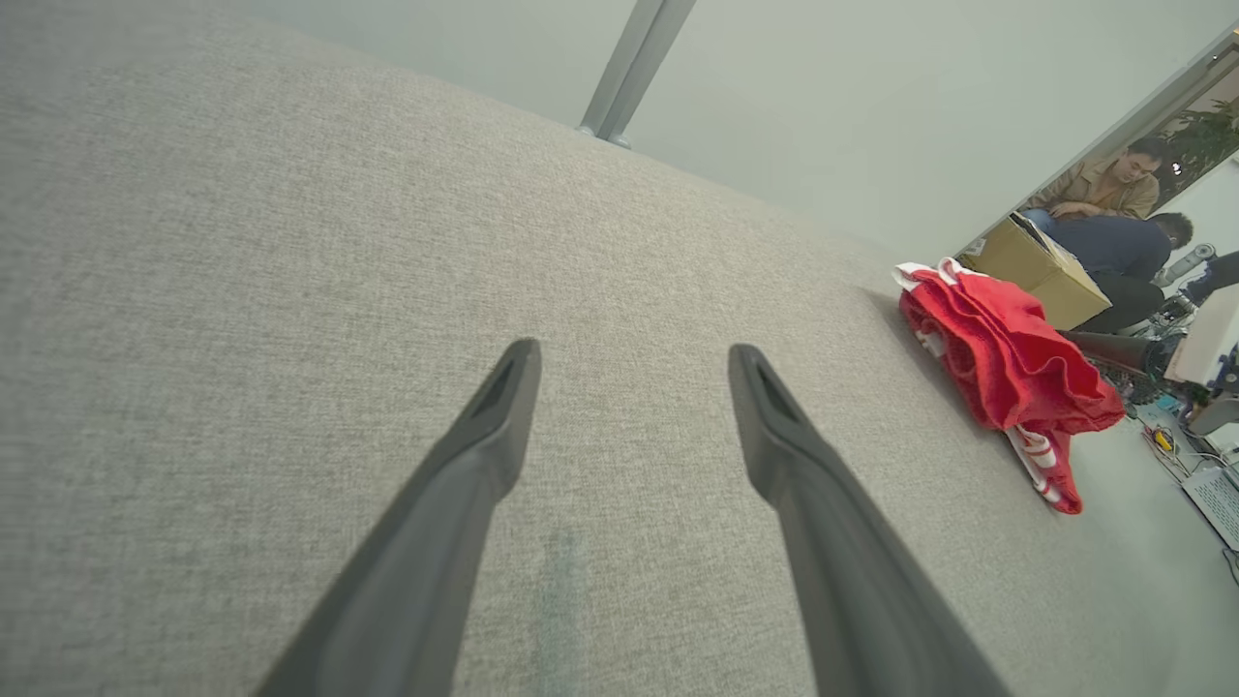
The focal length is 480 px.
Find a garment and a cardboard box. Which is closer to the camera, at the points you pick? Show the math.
Garment: pixel (1007, 367), depth ≈ 31.1 cm
Cardboard box: pixel (1037, 266), depth ≈ 96.1 cm
Depths: 31.1 < 96.1
Closer: garment
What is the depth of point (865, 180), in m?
0.833
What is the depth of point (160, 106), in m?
0.167
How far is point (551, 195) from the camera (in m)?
0.252
